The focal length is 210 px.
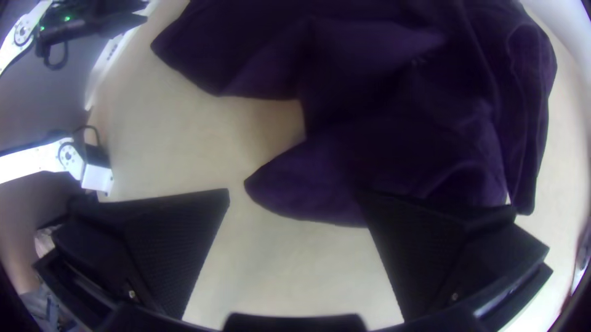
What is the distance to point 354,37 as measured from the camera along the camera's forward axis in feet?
0.356

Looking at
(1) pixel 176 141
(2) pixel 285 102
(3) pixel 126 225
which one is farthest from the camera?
(1) pixel 176 141

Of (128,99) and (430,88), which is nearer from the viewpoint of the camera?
(430,88)

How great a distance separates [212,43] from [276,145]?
16.8cm

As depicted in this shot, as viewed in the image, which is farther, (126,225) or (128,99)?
(128,99)

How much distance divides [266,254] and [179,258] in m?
0.122

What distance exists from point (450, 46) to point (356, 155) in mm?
114

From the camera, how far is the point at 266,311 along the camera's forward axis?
15.2 cm

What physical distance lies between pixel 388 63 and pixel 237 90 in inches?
4.98

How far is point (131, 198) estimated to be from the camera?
0.239m

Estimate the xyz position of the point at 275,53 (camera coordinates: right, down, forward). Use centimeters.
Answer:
(-1.5, -6.6, 14.8)

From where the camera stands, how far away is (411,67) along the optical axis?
114mm

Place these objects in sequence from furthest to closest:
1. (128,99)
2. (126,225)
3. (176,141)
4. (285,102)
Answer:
(128,99) → (176,141) → (285,102) → (126,225)

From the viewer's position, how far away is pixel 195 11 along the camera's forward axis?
0.274 meters

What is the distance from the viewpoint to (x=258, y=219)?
17.7 centimetres

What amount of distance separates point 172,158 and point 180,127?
39 mm

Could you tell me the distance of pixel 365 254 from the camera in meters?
0.144

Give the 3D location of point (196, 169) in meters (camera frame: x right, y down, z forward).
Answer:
(-0.107, 0.031, 0.208)

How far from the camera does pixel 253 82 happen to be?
17.0cm

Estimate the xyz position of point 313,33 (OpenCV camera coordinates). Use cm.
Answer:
(1.1, -6.9, 12.2)

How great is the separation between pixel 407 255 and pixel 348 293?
11.4 cm

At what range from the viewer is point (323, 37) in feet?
0.379
